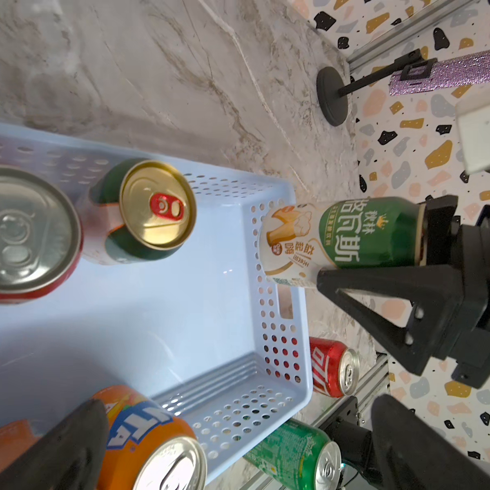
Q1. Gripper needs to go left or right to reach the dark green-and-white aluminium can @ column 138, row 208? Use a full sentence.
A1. Relative to my fingers, the dark green-and-white aluminium can @ column 138, row 208 is on my left.

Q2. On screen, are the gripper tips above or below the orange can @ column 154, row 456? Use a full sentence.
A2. In the 2D image, the gripper tips are above the orange can @ column 154, row 456.

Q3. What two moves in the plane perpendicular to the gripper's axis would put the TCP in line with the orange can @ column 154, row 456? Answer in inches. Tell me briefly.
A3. Shift 1.9 in left and 3.3 in down.

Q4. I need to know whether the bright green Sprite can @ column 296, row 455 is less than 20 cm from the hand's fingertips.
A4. No.

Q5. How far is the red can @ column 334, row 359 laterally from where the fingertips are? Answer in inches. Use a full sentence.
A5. To line the gripper up with the red can @ column 334, row 359, it needs to move 4.6 in right.

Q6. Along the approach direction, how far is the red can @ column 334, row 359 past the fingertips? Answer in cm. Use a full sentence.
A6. For the fingertips to be even with the red can @ column 334, row 359, the arm must advance 18.0 cm.

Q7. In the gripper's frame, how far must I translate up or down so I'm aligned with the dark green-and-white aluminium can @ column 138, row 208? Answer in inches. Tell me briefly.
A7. Move the gripper 1.4 in up.

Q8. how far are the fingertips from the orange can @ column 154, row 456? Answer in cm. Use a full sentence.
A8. From the end effector fingertips to the orange can @ column 154, row 456 it is 10.3 cm.

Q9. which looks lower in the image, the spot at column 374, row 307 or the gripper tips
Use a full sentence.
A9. In the image, the gripper tips appear lower than the spot at column 374, row 307.

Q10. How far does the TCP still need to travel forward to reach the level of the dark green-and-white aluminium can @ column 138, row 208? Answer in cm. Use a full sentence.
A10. Only counting the approach direction, the dark green-and-white aluminium can @ column 138, row 208 is forward of the fingertip plane by 9.8 cm.

